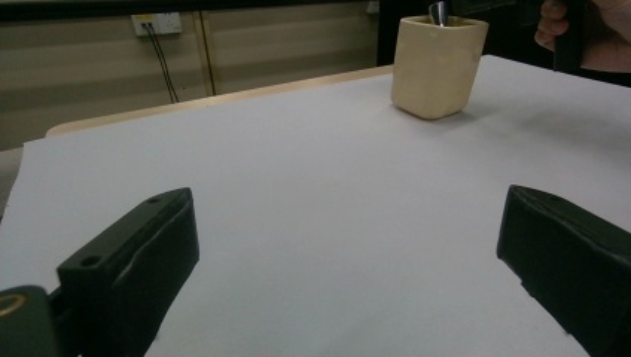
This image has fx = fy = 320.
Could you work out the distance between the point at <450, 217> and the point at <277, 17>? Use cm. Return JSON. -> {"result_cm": 146.0}
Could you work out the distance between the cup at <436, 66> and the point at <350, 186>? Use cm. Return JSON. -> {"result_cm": 18.2}
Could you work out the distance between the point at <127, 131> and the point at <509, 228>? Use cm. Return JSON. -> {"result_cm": 39.2}
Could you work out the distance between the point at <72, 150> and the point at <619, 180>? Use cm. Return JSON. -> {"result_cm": 53.2}
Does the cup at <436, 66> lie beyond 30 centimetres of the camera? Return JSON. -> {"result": true}
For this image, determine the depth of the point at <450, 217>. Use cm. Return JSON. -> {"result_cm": 24.8}
